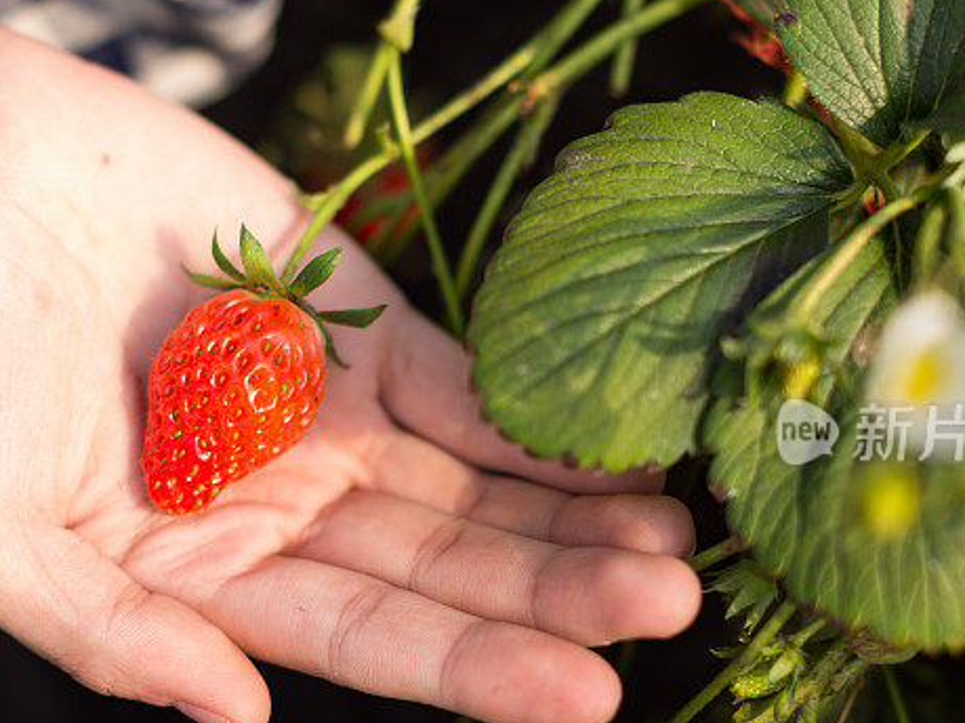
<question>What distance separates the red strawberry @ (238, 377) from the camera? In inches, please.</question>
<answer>9.4 inches or so.</answer>
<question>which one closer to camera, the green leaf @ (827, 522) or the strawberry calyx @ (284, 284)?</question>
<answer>The green leaf is the nearer one.</answer>
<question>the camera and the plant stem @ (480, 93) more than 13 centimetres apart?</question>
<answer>yes</answer>
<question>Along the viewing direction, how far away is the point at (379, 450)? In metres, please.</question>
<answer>Around 0.270 metres.</answer>
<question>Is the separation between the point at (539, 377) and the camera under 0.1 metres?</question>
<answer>no</answer>
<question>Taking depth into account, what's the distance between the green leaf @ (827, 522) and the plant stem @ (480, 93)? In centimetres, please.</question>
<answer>It's about 10.0 centimetres.</answer>
